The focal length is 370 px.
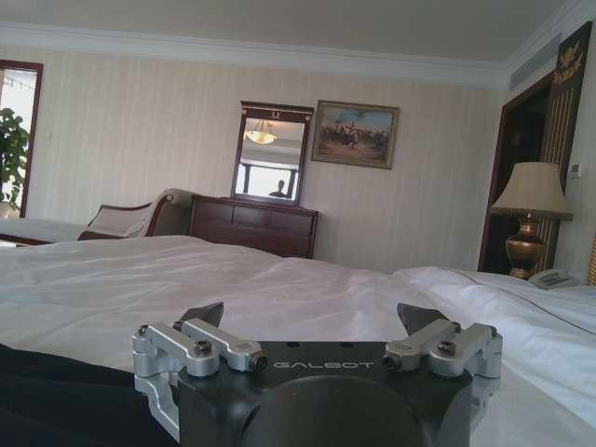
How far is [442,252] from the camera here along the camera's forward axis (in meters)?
3.53

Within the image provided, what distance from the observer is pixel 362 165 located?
361.2 cm

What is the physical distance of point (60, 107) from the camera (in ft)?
13.15

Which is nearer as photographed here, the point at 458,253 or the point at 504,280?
the point at 504,280

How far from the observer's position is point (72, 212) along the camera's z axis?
4004 mm

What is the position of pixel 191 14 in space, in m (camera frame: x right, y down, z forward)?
(-0.921, -1.921, 3.270)

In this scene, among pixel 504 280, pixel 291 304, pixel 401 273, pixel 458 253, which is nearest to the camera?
pixel 291 304

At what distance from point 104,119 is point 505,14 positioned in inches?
152.09

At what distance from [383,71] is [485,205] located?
163.9cm

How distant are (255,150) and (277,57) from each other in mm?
977

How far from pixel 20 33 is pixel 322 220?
3.98 m

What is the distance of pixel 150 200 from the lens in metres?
3.88

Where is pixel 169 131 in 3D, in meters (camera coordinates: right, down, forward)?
(-1.306, -1.005, 3.855)

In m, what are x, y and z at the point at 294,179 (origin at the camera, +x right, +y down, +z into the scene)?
(0.015, -0.474, 3.669)

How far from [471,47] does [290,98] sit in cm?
170.9

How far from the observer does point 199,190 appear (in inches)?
150.44

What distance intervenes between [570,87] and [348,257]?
2180 millimetres

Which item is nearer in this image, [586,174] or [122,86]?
[586,174]

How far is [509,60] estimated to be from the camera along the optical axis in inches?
130.39

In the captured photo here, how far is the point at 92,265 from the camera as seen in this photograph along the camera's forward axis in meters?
0.86

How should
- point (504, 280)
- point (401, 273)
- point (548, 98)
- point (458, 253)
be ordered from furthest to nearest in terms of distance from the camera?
point (458, 253) → point (548, 98) → point (401, 273) → point (504, 280)

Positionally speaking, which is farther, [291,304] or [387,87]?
[387,87]

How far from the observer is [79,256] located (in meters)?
0.93
